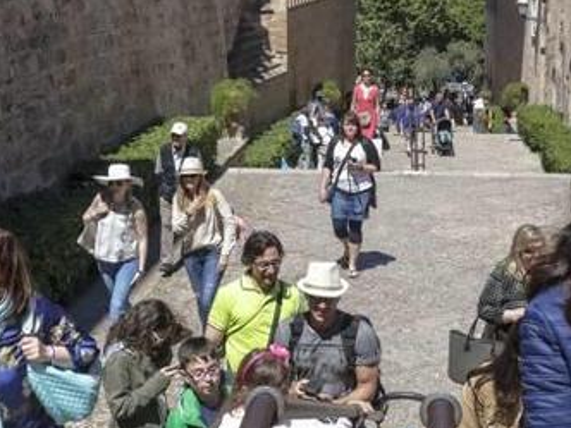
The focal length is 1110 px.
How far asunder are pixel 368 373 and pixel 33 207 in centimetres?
562

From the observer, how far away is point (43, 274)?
821cm

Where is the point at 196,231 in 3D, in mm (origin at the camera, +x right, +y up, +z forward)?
(-584, -111, 7313)

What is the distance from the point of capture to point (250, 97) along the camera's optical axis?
19528mm

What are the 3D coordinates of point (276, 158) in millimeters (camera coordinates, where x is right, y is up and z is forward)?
(-154, 868, 17448)

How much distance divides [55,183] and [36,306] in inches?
275

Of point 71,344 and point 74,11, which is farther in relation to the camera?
point 74,11

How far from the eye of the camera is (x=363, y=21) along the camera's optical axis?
50302mm

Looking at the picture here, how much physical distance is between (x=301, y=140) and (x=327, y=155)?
9.10 metres

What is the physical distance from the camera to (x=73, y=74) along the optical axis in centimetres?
1142

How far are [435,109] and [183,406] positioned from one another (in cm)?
2083

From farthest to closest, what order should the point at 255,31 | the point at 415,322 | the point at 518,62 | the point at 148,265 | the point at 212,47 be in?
the point at 518,62, the point at 255,31, the point at 212,47, the point at 148,265, the point at 415,322

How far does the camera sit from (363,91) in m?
15.9

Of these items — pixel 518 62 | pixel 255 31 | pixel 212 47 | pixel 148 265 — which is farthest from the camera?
pixel 518 62

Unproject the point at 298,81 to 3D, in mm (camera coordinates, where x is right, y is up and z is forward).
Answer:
(328, 3456, 28912)

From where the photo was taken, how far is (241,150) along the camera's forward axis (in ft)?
57.1

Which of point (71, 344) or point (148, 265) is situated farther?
point (148, 265)

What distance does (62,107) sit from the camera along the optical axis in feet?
36.2

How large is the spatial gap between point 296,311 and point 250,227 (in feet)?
22.2

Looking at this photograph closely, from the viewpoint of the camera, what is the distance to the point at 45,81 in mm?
10563

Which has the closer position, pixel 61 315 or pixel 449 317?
pixel 61 315

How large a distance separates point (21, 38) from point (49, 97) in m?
0.84

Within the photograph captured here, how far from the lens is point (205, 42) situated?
19.9 m
